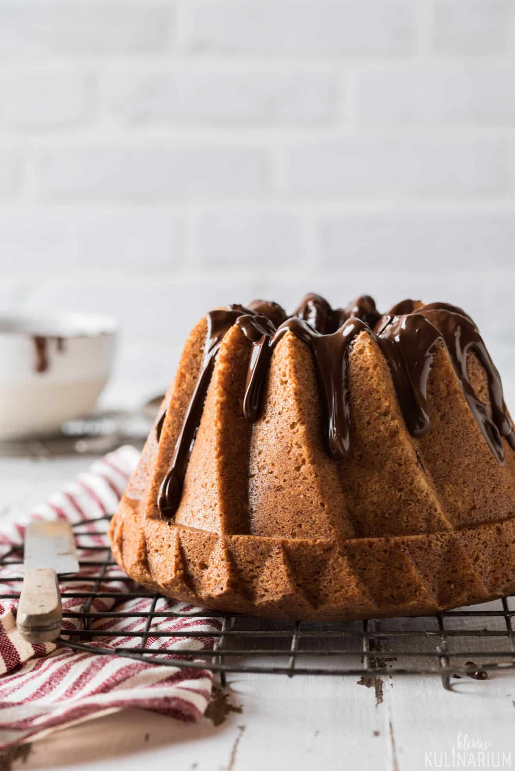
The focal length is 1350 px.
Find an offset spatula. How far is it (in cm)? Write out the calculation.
Position in the image: (44, 578)
Edges: (34, 641), (56, 520)
Size in the image = sqrt((56 - 34)**2 + (641 - 520)**2) = 123 px
Actual size ~ 5.7 cm
Depth = focal length * actual size / size in the image = 1350 * 5.7 / 123 = 62.6 cm
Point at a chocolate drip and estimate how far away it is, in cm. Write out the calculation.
Position in the image: (196, 408)
Edges: (163, 515), (228, 305)
Size in the image = sqrt((228 - 163)**2 + (515 - 305)**2) = 220 px
Actual size ~ 10.6 cm
Depth = focal length * actual size / size in the image = 1350 * 10.6 / 220 = 65.0 cm
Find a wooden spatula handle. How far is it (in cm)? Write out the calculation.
Position in the image: (39, 606)
Edges: (39, 641), (40, 568)
Size in the image = sqrt((40 - 39)**2 + (641 - 568)**2) = 73 px
Actual size ~ 3.2 cm
Depth = focal length * actual size / size in the image = 1350 * 3.2 / 73 = 59.2 cm
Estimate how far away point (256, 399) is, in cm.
62.9
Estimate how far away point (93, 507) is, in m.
0.815
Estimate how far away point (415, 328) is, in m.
0.633
